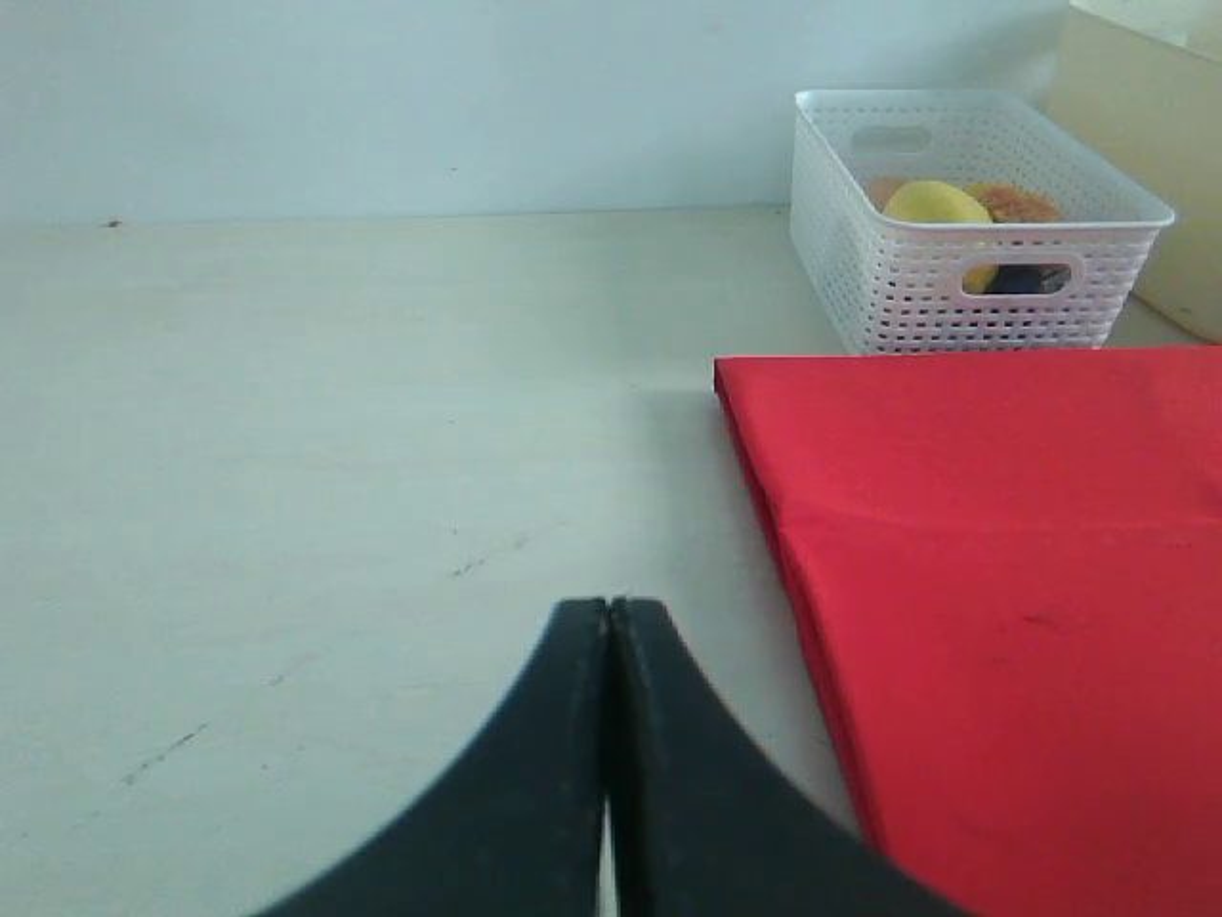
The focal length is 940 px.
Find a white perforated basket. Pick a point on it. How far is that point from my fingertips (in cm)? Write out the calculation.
Where the fingertips would meet: pixel (620, 666), depth: about 12.0 cm
White perforated basket: pixel (955, 287), depth: about 46.4 cm
Forward = object depth - fingertip depth = 46.4 - 12.0 = 34.4 cm
Right of the fingertips: about 16.9 cm
Down from the fingertips: about -9.5 cm
Straight-line distance = sqrt(forward^2 + right^2 + down^2) = sqrt(34.4^2 + 16.9^2 + (-9.5)^2) = 39.5 cm
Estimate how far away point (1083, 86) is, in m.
0.587
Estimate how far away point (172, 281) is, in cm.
57.9
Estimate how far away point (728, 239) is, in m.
0.642
